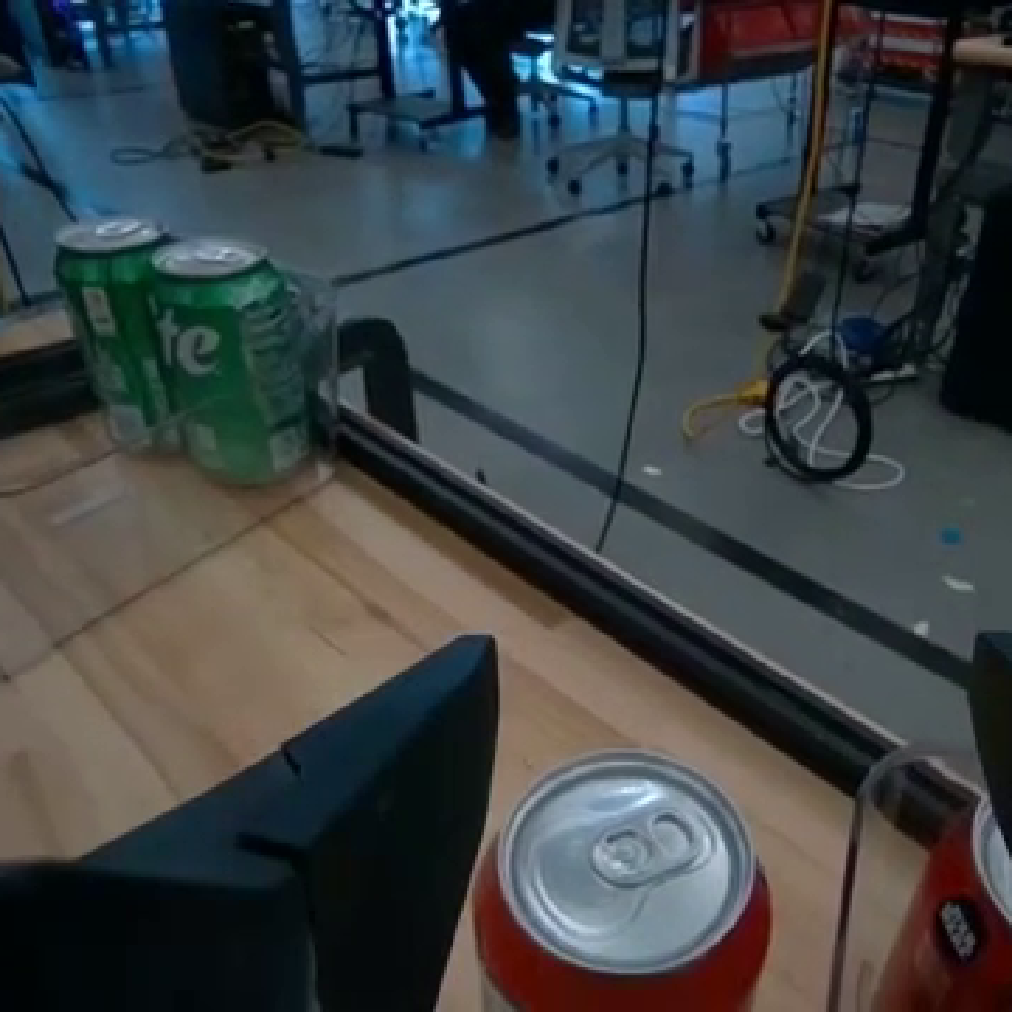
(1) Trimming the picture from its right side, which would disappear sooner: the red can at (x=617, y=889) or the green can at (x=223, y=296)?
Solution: The red can.
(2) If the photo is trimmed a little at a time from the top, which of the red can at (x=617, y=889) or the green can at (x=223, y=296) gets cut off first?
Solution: The green can.
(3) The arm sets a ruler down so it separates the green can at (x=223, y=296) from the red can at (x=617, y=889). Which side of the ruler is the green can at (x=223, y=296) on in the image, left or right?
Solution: Left.
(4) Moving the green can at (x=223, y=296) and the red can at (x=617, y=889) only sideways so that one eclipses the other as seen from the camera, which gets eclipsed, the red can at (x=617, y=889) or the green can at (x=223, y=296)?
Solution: The green can.
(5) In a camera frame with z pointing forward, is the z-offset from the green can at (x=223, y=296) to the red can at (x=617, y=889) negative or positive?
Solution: Negative.
